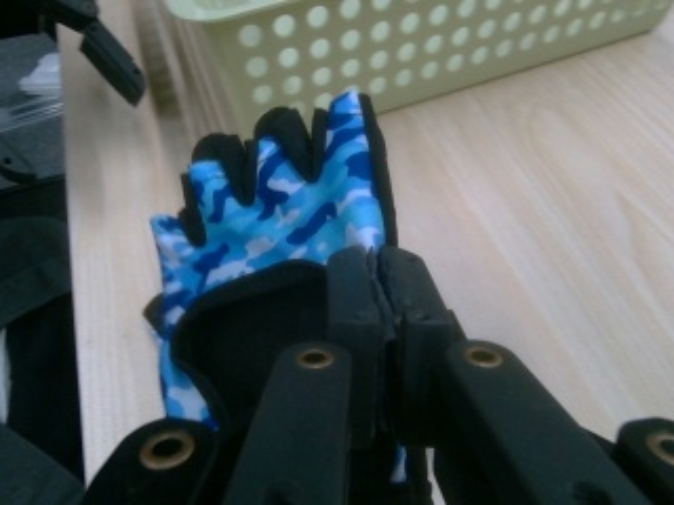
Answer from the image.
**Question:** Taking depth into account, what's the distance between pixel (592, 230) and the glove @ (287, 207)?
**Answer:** Roughly 14.5 cm.

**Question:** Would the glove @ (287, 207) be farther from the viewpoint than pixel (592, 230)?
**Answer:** No.

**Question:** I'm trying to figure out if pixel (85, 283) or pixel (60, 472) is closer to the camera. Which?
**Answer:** Pixel (85, 283).

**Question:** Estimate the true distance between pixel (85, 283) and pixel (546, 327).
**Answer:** Roughly 20.5 cm.

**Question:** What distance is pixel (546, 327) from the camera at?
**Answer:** Roughly 19.0 cm.

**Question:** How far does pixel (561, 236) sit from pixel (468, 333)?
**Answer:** Roughly 6.8 cm.

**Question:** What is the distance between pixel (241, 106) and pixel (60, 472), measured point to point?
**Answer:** Roughly 22.1 cm.

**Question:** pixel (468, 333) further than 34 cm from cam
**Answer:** No.

